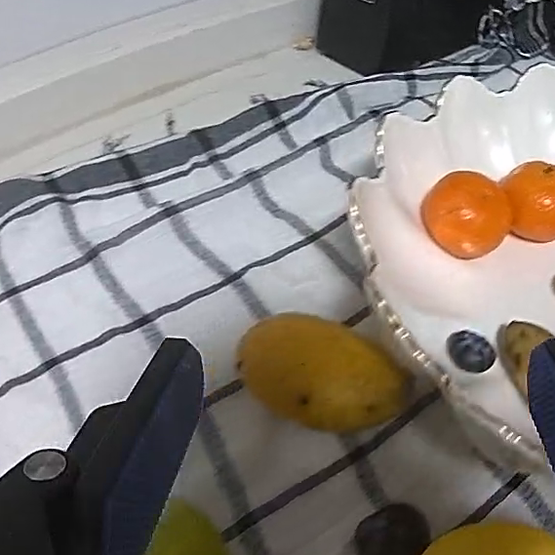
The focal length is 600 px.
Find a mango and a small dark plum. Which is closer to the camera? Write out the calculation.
Mango: at (321, 369), depth ≈ 23.7 cm
Small dark plum: at (392, 535), depth ≈ 19.4 cm
Depths: 19.4 < 23.7
Closer to the camera: small dark plum
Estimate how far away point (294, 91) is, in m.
0.468
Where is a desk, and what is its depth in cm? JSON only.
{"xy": [216, 107], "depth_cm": 44.6}
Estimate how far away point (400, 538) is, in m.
0.194
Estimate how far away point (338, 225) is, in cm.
35.1
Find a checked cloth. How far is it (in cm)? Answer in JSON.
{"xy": [30, 271], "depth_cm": 30.9}
